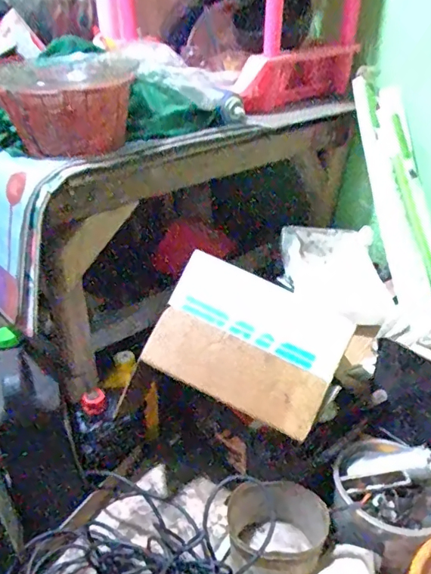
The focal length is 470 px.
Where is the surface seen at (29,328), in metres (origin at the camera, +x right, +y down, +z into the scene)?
(-0.305, 0.069, 0.766)

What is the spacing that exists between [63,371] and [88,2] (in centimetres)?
80.9

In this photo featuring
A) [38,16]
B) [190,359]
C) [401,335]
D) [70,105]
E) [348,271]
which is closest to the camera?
[70,105]

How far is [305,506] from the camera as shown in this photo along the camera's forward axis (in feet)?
2.613

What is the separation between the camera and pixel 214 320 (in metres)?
0.700

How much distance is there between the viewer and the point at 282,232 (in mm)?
1013

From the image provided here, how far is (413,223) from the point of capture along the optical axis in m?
0.920

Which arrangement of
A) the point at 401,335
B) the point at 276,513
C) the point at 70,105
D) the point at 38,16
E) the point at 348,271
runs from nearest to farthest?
the point at 70,105
the point at 276,513
the point at 401,335
the point at 348,271
the point at 38,16

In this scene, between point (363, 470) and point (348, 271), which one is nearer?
point (363, 470)

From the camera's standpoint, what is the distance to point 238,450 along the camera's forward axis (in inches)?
34.41

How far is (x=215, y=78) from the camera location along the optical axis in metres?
0.776

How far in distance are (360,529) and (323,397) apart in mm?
219

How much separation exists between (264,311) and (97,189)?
1.026ft

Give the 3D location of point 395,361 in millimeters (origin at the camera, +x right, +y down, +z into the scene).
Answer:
(290, 121, 753)

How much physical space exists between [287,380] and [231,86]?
0.483 metres

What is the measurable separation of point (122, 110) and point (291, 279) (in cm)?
49.3

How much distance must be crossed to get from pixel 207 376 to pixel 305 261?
1.435ft

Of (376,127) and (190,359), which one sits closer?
(190,359)

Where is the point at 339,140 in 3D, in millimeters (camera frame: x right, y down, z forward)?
(256, -299, 996)

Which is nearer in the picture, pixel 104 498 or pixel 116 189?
pixel 116 189

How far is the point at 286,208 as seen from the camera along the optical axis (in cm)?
103.1

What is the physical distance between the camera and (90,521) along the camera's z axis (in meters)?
0.792

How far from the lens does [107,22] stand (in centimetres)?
102.7
